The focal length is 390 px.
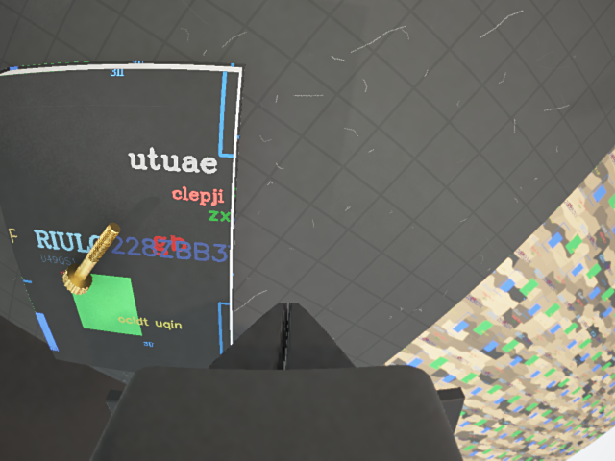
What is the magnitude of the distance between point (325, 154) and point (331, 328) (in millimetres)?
148

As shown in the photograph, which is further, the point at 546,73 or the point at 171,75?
the point at 546,73

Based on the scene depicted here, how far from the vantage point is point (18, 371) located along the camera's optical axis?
0.519 metres

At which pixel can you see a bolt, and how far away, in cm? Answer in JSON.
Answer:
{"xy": [80, 274], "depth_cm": 20.8}

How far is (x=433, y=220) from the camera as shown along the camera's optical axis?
0.258 metres

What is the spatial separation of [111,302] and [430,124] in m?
0.237

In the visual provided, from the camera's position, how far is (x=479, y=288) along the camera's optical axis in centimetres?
143.3

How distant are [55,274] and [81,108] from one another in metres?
0.120

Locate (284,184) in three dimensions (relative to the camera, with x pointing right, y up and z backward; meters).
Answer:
(-0.014, 0.028, -0.237)

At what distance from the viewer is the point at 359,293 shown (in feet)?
0.945

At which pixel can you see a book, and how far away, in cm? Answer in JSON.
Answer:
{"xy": [133, 180], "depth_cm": 19.4}

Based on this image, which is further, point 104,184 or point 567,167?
point 567,167

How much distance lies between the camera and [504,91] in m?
0.211

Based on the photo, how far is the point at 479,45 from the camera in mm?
195

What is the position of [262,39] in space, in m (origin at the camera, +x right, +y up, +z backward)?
(-0.025, 0.103, -0.191)

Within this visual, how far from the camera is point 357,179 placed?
0.782 ft

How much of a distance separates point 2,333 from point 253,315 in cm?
58.9

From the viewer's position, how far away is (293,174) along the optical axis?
0.768 feet
